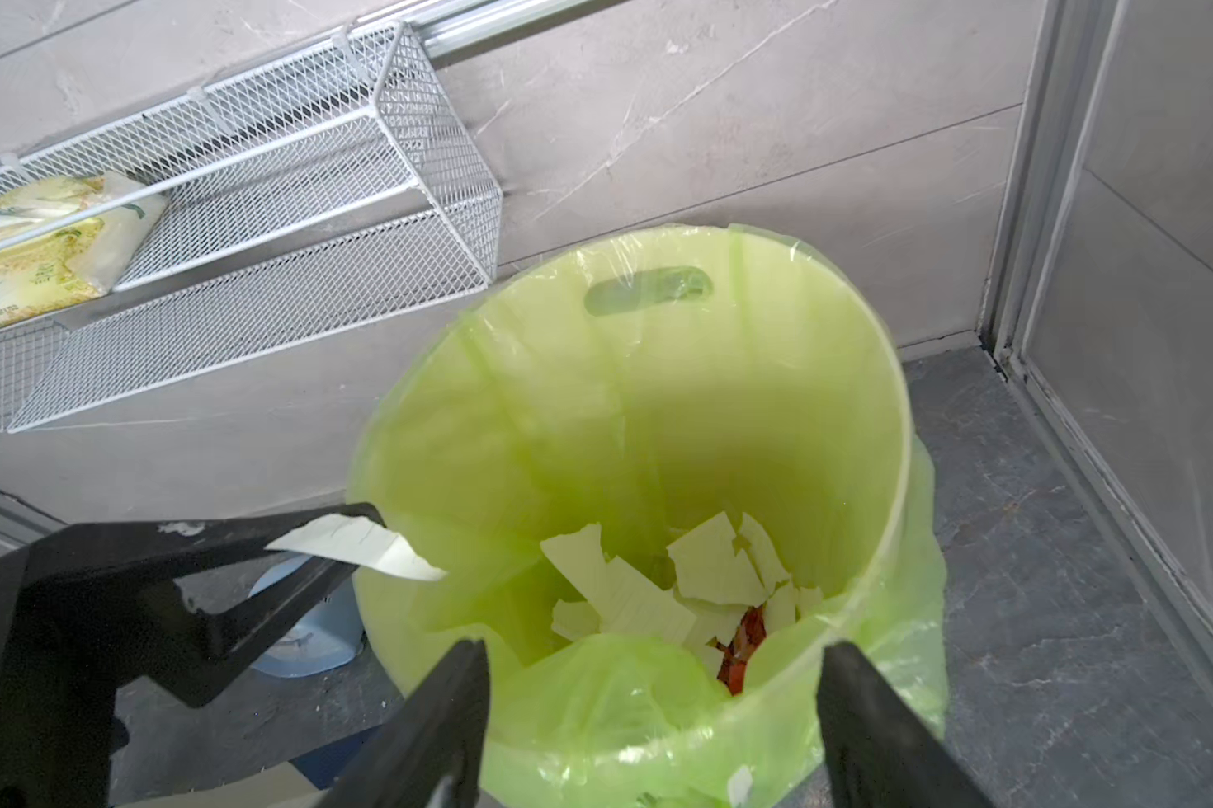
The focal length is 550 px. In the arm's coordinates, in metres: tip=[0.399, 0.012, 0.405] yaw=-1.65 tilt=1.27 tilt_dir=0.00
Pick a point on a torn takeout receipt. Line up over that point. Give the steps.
Torn takeout receipt: at (339, 537)
Spot straight below the gripper: (751, 791)
Error right in the picture ≈ -0.111 m
Error up in the picture ≈ 0.051 m
Picture right, in the arm's axes = (cos(yaw), sin(yaw)) = (cos(-1.65), sin(-1.65)) = (-0.079, -0.997)
Picture up, in the arm's axes = (-sin(yaw), cos(yaw)) = (0.997, -0.079)
Move = error right × picture right + error up × picture up = -0.111 × (-0.079, -0.997) + 0.051 × (0.997, -0.079) = (0.060, 0.107) m
Target = tip + move = (0.399, 0.012) + (0.060, 0.107) = (0.459, 0.119) m
Distance to move = √(0.060² + 0.107²) = 0.123 m
Already lined up (within 0.02 m)? 0.123 ≥ 0.02, so no
